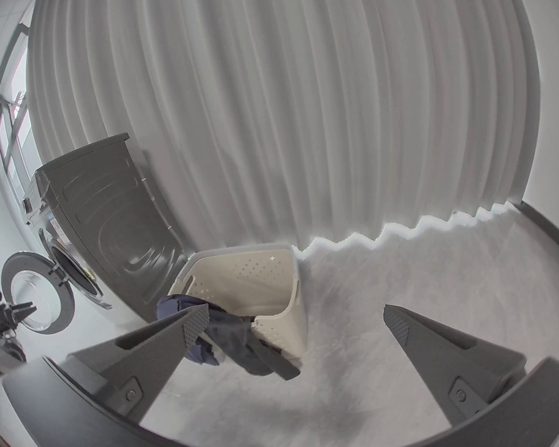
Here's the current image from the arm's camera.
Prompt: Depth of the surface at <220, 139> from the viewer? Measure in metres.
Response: approx. 0.758 metres

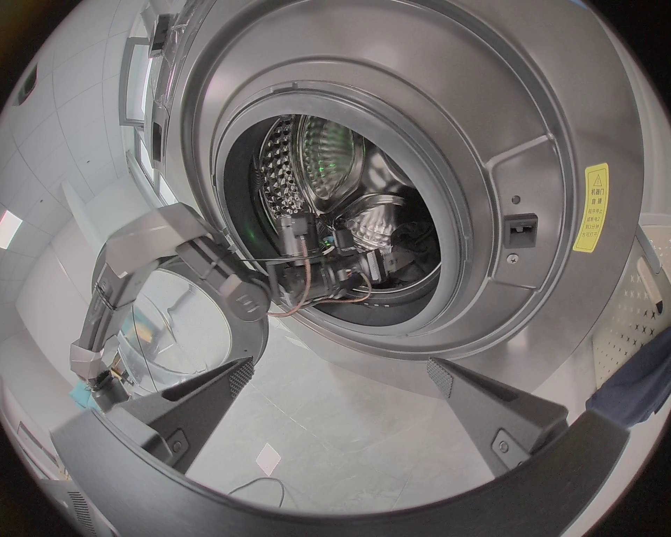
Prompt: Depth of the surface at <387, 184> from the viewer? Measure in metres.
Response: approx. 0.383 metres

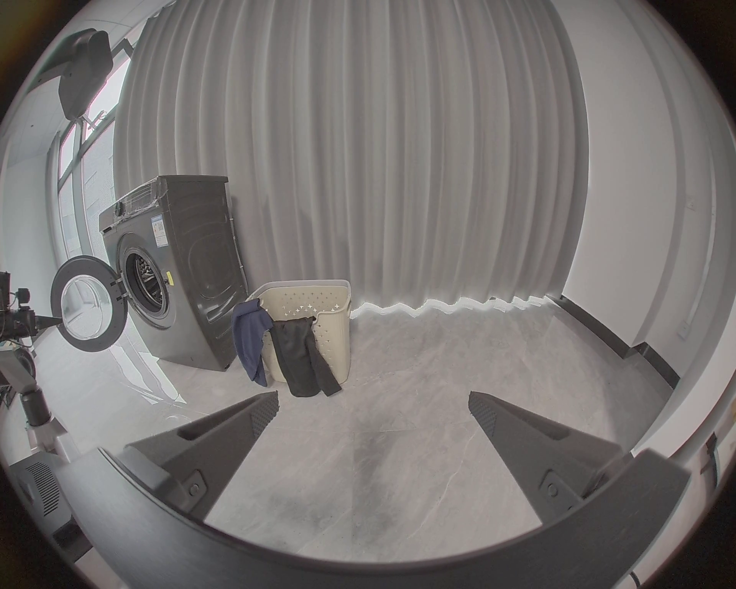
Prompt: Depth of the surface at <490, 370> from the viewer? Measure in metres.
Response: approx. 0.784 metres

